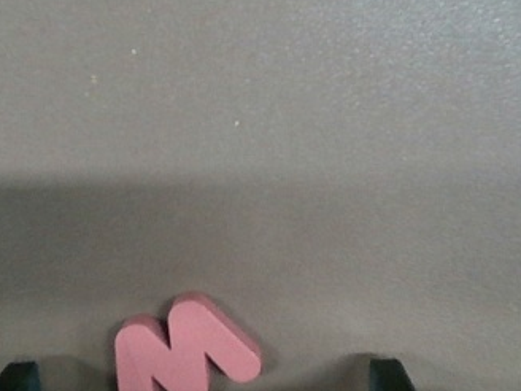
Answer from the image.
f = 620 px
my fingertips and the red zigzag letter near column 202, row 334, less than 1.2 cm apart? No.
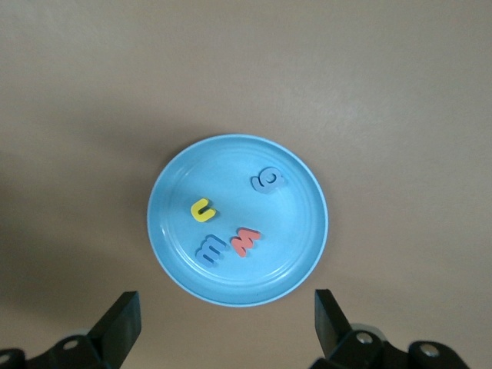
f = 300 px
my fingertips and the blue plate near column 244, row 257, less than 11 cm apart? No.
